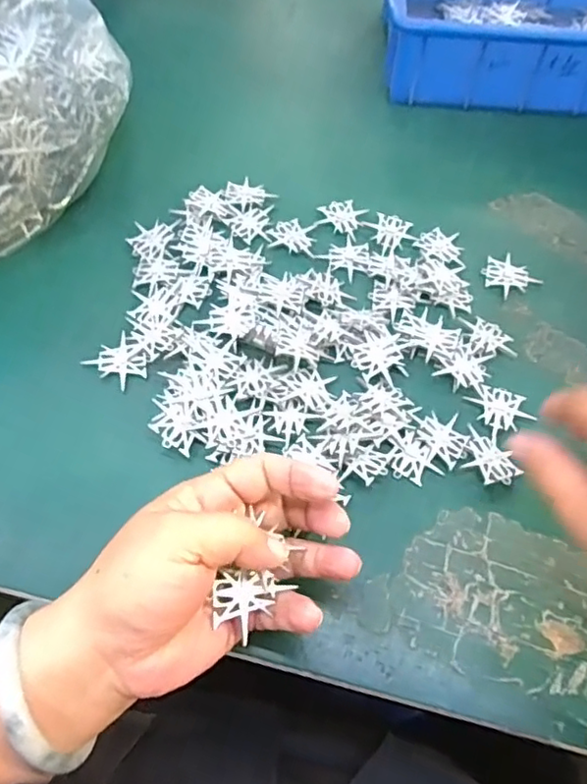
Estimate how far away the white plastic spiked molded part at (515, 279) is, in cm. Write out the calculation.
Opposite edges: (486, 258), (525, 291)
True span ~ 3.6 cm
Apparent span = sqrt((525 - 486)**2 + (291 - 258)**2) = 51 px
Focal length ~ 590 px
Distance from the camera = focal length * true span / apparent span = 590 * 3.6 / 51 = 41.6 cm
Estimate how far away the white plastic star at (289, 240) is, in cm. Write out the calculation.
Opposite edges: (270, 241), (314, 241)
True span ~ 3.1 cm
Apparent span = 314 - 270 = 44 px
Distance from the camera = focal length * true span / apparent span = 590 * 3.1 / 44 = 41.6 cm
